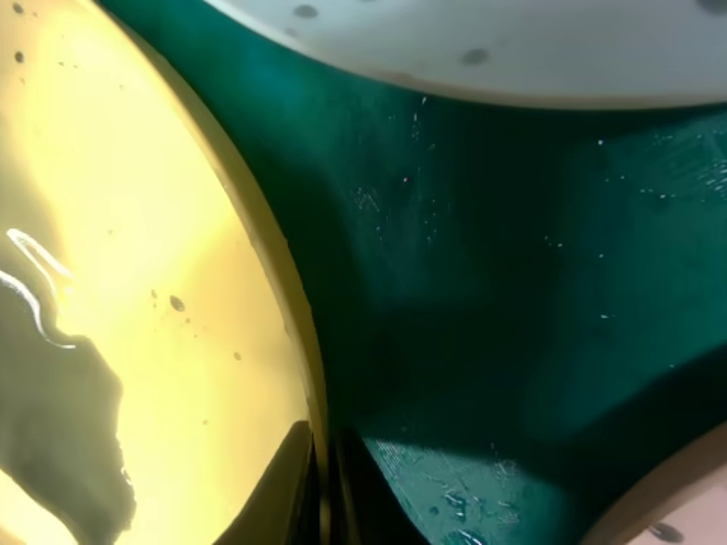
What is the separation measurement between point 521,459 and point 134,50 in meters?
0.10

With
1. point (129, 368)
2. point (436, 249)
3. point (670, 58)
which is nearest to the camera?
point (670, 58)

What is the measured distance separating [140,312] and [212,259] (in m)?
0.03

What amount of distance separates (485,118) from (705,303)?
0.145ft

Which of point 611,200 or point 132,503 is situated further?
point 132,503

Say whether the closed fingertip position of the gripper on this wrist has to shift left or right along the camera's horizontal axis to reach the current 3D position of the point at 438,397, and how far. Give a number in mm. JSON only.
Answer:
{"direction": "right", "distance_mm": 22}

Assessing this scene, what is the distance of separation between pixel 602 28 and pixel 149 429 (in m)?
0.12

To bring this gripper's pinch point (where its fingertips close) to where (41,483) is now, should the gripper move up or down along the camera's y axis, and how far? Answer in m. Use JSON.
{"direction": "down", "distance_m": 0.026}

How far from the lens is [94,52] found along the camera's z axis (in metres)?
0.09

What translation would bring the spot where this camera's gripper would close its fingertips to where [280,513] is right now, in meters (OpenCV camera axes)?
(-0.002, -0.005, -0.035)

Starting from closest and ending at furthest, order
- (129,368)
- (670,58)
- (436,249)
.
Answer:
(670,58), (436,249), (129,368)

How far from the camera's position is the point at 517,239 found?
3.31 inches

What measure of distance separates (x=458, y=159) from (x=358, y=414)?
0.177 feet

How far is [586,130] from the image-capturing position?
0.251ft

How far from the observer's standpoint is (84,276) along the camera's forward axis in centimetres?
10.5

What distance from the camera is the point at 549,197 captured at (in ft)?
0.27

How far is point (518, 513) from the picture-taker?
9.8 cm

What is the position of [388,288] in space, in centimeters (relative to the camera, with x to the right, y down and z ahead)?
(0.4, 0.3, 9.2)

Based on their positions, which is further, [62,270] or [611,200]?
[62,270]

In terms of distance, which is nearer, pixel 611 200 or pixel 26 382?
pixel 611 200

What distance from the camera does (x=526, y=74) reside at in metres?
0.07

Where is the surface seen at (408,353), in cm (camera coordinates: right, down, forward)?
(0.8, 1.5, 9.5)

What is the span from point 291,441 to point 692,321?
0.219ft

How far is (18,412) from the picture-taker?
0.12 m

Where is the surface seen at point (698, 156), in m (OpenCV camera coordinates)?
(0.048, -0.017, 0.074)

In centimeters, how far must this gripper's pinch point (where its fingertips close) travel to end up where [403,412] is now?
1.8

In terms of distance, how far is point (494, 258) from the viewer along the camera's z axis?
3.37 inches
